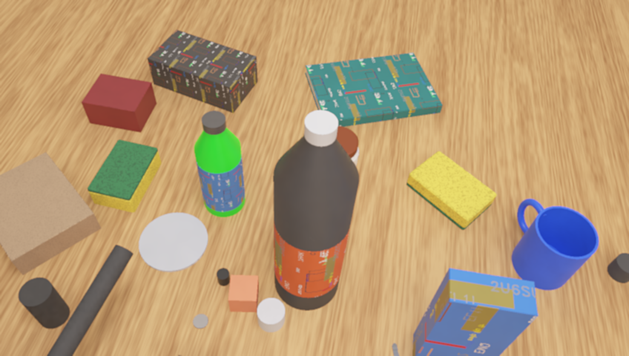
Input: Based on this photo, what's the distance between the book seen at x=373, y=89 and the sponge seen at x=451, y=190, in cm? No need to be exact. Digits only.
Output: 25
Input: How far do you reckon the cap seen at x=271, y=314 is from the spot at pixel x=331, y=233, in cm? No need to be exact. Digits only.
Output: 17
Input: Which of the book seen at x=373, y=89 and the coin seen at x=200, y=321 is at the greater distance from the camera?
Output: book
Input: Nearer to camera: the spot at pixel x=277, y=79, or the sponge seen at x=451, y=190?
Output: sponge seen at x=451, y=190
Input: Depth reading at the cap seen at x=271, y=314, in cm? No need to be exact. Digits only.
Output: 65
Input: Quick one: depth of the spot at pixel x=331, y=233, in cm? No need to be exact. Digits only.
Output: 54
